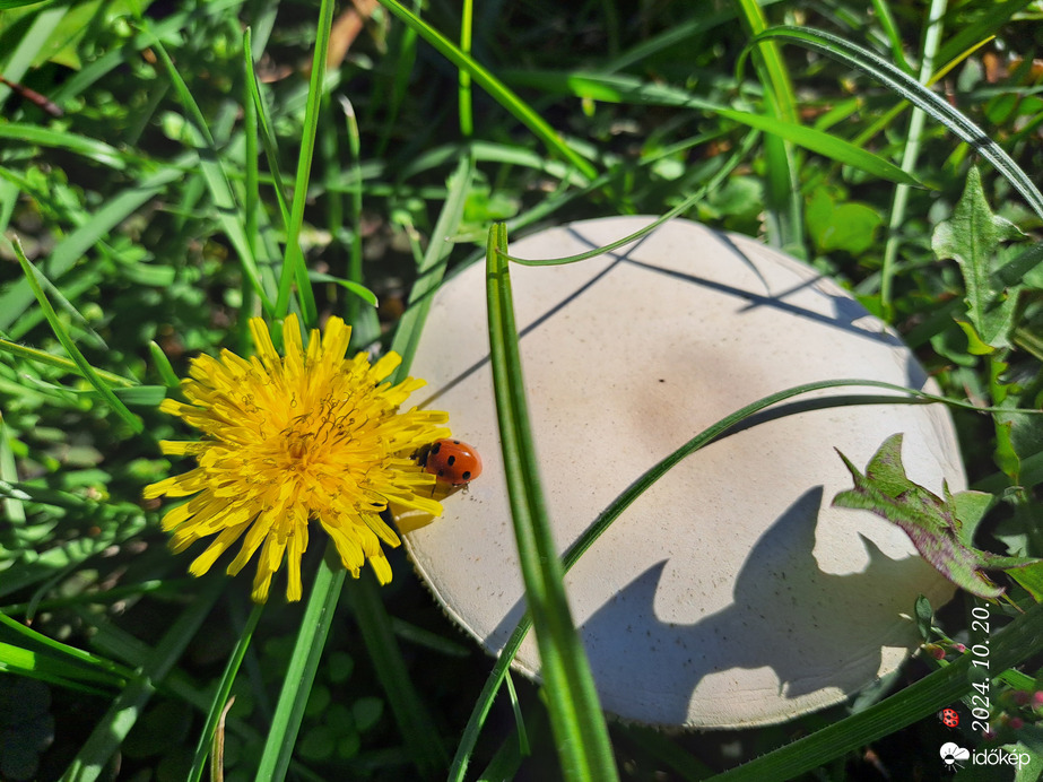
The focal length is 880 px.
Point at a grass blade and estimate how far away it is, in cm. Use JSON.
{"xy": [72, 347], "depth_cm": 10.2}
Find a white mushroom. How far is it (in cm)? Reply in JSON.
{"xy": [714, 520], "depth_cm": 9.4}
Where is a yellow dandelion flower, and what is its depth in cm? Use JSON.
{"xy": [296, 453], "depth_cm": 9.6}
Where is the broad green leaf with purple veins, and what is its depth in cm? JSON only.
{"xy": [930, 519], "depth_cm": 9.1}
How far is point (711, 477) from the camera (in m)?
0.097
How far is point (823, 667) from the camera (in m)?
0.091
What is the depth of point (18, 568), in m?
0.112
